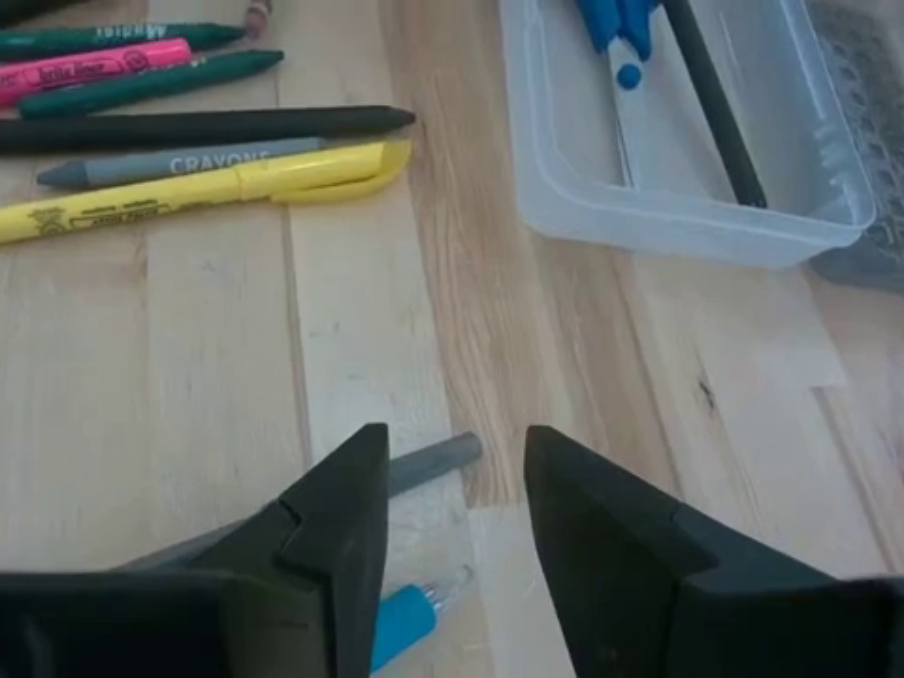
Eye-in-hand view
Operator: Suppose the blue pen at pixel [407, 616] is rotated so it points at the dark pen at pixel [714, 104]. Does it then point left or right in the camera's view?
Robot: right
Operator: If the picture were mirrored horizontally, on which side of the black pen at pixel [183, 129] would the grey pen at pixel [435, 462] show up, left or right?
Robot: left
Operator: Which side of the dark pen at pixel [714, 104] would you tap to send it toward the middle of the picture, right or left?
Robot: right
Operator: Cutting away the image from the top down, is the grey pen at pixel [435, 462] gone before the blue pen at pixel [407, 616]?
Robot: yes
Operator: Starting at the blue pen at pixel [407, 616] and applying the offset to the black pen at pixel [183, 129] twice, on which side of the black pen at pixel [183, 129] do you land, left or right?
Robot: left
